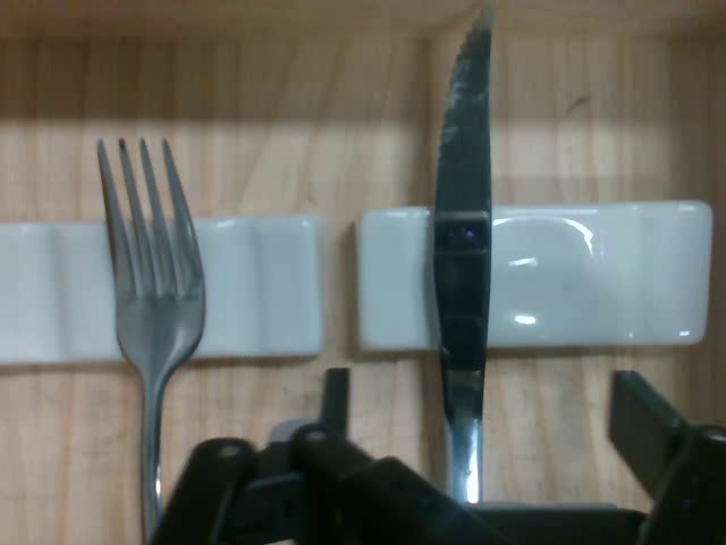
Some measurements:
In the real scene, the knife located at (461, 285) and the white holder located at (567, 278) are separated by 33mm, point to point.
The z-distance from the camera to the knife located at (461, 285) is 209mm.
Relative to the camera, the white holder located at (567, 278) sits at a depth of 210mm.
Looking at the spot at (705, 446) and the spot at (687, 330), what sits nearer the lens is the spot at (705, 446).
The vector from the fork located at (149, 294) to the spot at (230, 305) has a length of 25mm.
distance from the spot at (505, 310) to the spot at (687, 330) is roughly 56mm
